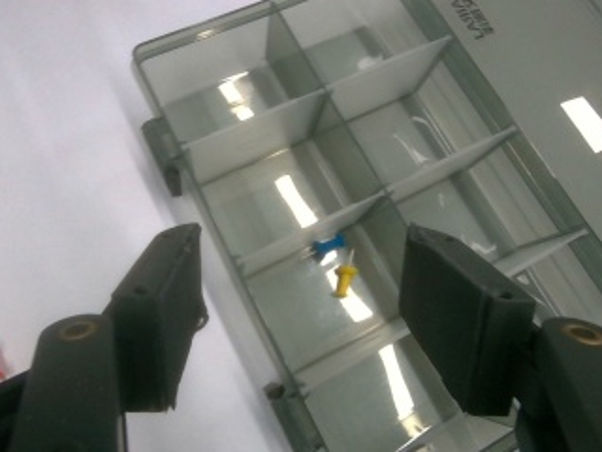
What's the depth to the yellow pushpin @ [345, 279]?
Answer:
From the lens, the yellow pushpin @ [345, 279] is about 18.2 cm away.
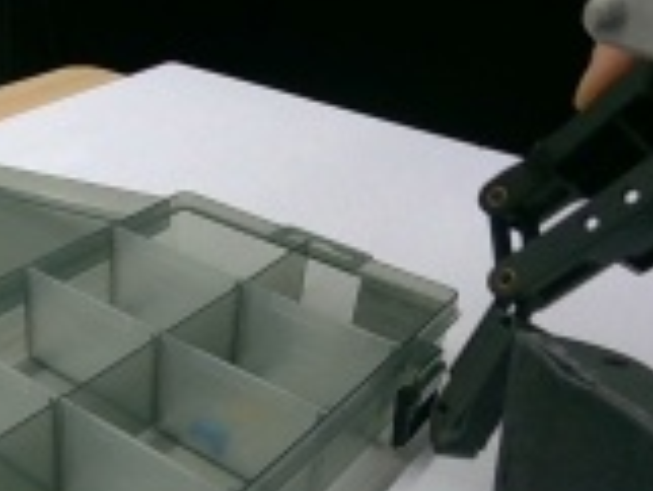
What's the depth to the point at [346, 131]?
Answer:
From the lens, the point at [346, 131] is about 60.7 cm away.
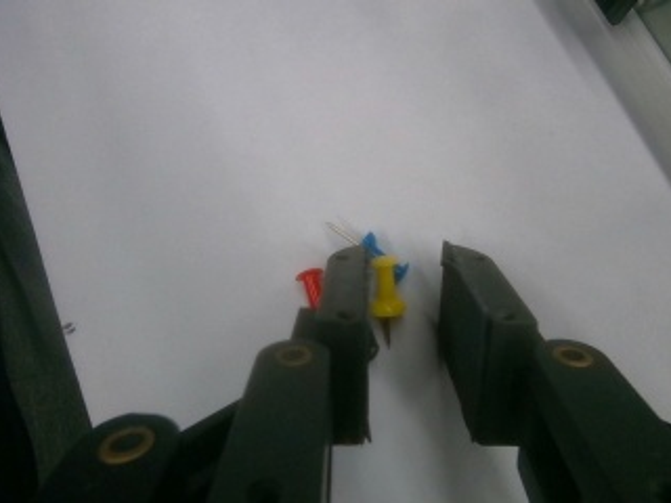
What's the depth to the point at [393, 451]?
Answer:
From the lens, the point at [393, 451] is about 10.6 cm away.
